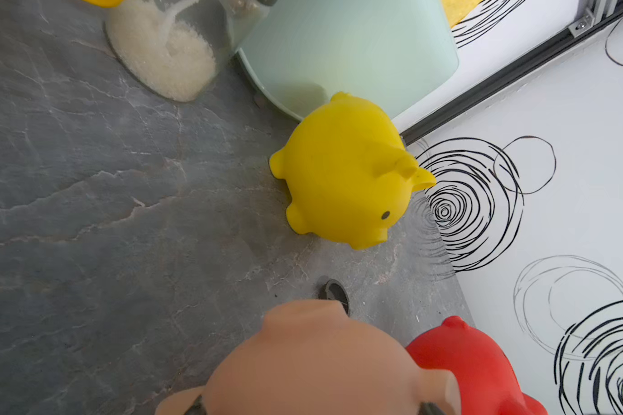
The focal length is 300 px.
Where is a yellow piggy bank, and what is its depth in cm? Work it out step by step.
Location: (346, 165)
Endpoints: (298, 233), (392, 124)
Apparent span = √((392 - 298)² + (233 - 124)²) = 144 px
Actual span ≈ 11.2 cm
Distance = focal length · actual span / apparent span = 300 · 11.2 / 144 = 23.3 cm
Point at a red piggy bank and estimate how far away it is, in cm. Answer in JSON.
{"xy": [502, 414], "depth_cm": 24.2}
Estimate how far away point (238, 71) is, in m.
0.285
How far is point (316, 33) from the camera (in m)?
0.238
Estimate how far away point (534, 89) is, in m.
0.674
